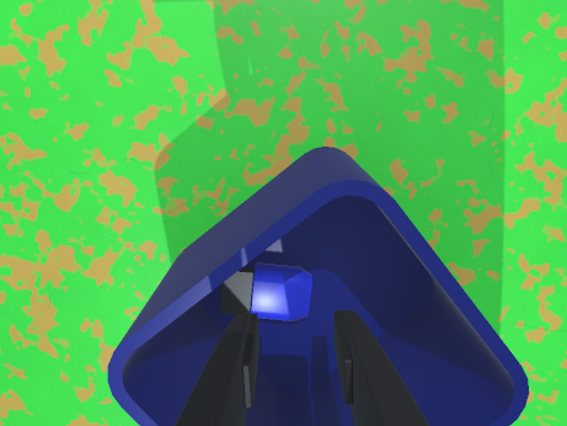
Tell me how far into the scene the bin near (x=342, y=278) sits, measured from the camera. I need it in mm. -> Roughly 230 mm
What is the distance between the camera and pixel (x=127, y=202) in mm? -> Roughly 225 mm
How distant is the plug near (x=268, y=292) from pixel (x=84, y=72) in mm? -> Roughly 126 mm
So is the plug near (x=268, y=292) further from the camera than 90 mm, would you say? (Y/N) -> Y
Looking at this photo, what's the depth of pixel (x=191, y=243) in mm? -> Roughly 229 mm
